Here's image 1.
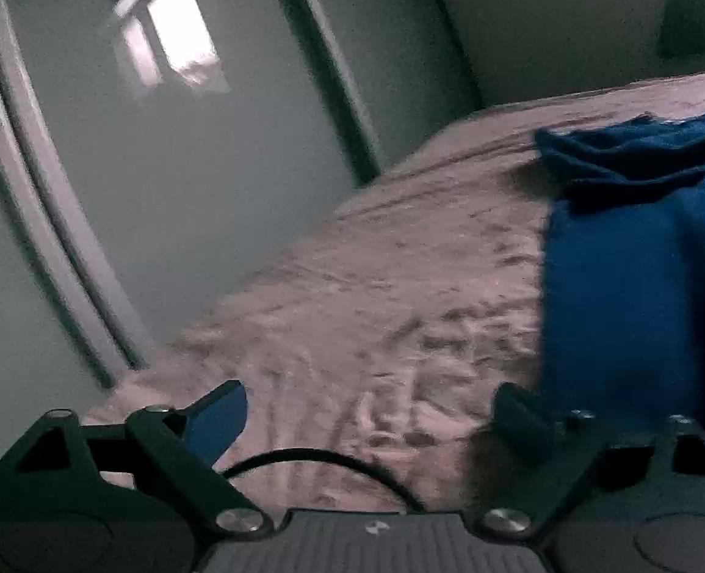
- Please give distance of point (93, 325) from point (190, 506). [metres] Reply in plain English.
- Going straight from point (93, 325) to point (190, 506) covers 0.616 m.
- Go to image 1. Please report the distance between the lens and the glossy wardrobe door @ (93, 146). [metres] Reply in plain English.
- By my estimate, the glossy wardrobe door @ (93, 146) is 0.612 m from the camera.
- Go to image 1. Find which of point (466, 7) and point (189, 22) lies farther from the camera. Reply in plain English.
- Seen from the camera, of point (466, 7) and point (189, 22) the further one is point (466, 7).
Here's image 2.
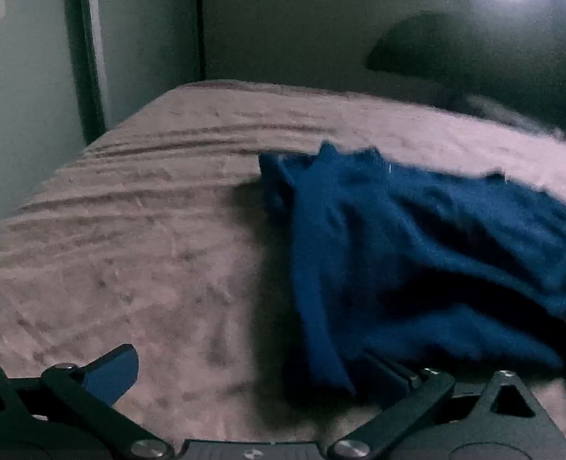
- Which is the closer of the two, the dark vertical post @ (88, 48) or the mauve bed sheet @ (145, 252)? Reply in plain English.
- Of the dark vertical post @ (88, 48) and the mauve bed sheet @ (145, 252), nearest the camera position is the mauve bed sheet.
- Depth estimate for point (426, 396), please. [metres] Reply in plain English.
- From the lens, point (426, 396) is about 0.079 m away.
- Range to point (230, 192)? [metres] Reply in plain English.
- The distance between the lens and point (230, 192) is 0.307 m.
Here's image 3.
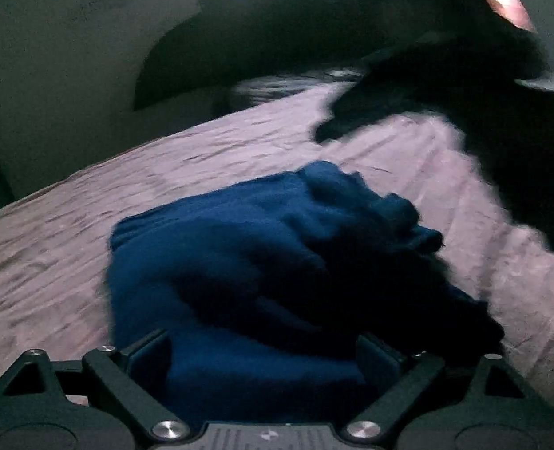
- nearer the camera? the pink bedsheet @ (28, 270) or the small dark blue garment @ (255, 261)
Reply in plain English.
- Looking at the pink bedsheet @ (28, 270) and the small dark blue garment @ (255, 261), the camera sits closer to the small dark blue garment.
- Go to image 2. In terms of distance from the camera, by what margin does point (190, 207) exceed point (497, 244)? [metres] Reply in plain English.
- Point (190, 207) sits deeper in the scene than point (497, 244), by 0.061 m.
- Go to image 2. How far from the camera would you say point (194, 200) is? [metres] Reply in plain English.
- The estimated depth of point (194, 200) from the camera is 0.290 m.
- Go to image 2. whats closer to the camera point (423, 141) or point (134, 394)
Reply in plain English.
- Of point (423, 141) and point (134, 394), the one in front from the camera's view is point (134, 394).
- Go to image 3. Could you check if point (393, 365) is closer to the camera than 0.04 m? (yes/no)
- no
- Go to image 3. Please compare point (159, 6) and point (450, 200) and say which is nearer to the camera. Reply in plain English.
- Point (159, 6) and point (450, 200) differ in depth, and the closer of them is point (450, 200).
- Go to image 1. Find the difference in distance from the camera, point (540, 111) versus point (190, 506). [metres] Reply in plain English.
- Point (540, 111) is farther from the camera than point (190, 506) by 0.580 m.
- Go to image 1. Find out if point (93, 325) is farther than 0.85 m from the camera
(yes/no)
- no
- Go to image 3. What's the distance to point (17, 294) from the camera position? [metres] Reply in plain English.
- Seen from the camera, point (17, 294) lies at a depth of 0.274 m.
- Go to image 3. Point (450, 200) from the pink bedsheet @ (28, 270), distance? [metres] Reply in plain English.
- The distance from point (450, 200) to the pink bedsheet @ (28, 270) is 0.457 m.
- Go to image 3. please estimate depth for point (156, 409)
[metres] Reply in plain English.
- Point (156, 409) appears at a camera distance of 0.063 m.
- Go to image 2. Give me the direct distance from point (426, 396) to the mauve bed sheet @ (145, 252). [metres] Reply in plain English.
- The distance from point (426, 396) to the mauve bed sheet @ (145, 252) is 0.205 m.
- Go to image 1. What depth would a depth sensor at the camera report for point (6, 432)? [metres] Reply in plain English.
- The picture puts point (6, 432) at a depth of 0.457 m.
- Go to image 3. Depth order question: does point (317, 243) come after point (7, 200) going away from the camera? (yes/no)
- no
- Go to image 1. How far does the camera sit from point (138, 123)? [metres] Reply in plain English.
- The depth of point (138, 123) is 0.675 m.
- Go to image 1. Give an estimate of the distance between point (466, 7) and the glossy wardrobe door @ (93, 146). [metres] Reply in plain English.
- The distance of point (466, 7) from the glossy wardrobe door @ (93, 146) is about 1.515 m.
